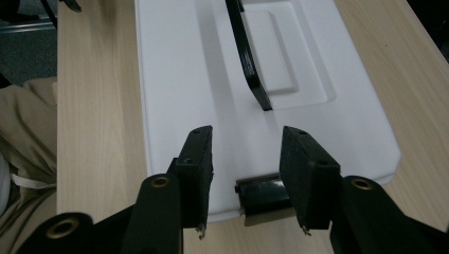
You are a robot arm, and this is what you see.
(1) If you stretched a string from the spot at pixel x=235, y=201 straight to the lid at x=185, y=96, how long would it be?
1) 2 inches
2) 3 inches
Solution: 2) 3 inches
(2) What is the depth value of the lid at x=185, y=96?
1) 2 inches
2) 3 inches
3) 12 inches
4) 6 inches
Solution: 4) 6 inches
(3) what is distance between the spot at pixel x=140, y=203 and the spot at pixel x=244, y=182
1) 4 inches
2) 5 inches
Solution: 1) 4 inches
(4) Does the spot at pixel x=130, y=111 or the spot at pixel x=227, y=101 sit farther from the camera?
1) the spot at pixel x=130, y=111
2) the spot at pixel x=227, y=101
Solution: 1) the spot at pixel x=130, y=111
